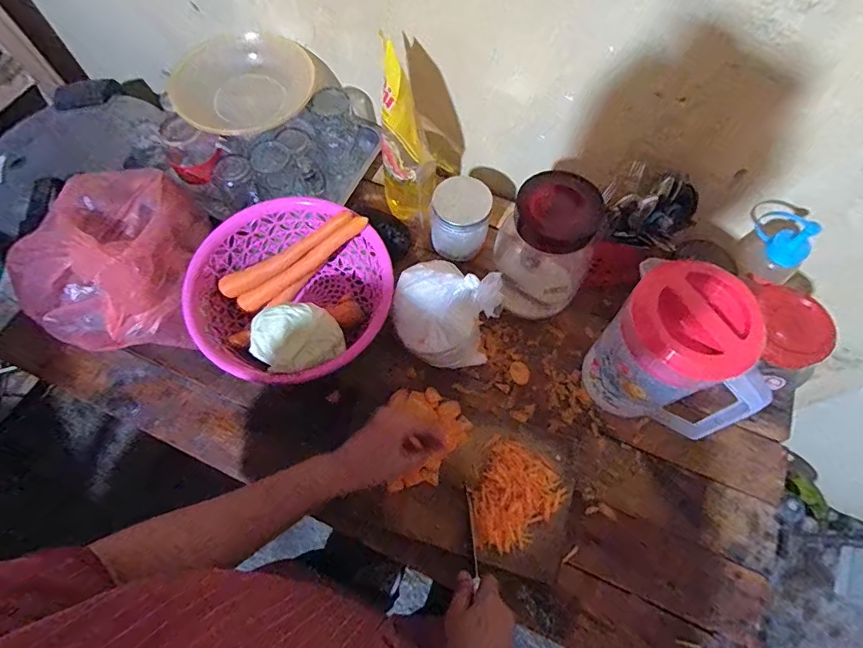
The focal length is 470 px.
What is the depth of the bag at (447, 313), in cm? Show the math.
Edges: (391, 313), (500, 312)
True size ≈ 14.0 cm
Apparent size = √((500 − 391)² + (313 − 312)²) = 109 px
Depth = focal length × true size / apparent size = 470 × 14.0 / 109 = 60.4 cm
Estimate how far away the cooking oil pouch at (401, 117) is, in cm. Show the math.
Edges: (393, 43), (398, 219)
True size ≈ 24.1 cm
Apparent size = √((398 − 393)² + (219 − 43)²) = 176 px
Depth = focal length × true size / apparent size = 470 × 24.1 / 176 = 64.4 cm
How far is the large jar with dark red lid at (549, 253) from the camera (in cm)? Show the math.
Edges: (569, 171), (521, 317)
True size ≈ 20.7 cm
Apparent size = √((569 − 521)² + (317 − 171)²) = 154 px
Depth = focal length × true size / apparent size = 470 × 20.7 / 154 = 63.2 cm
